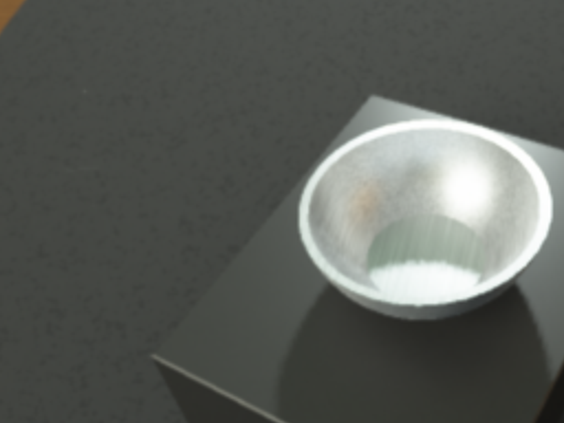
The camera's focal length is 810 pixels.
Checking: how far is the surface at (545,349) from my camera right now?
around 10.5 in
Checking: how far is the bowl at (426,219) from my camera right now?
around 12.2 in
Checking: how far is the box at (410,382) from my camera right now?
around 10.5 in
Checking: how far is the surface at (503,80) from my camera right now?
around 17.5 in
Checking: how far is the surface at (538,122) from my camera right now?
around 16.4 in
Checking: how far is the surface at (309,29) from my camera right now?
around 20.0 in
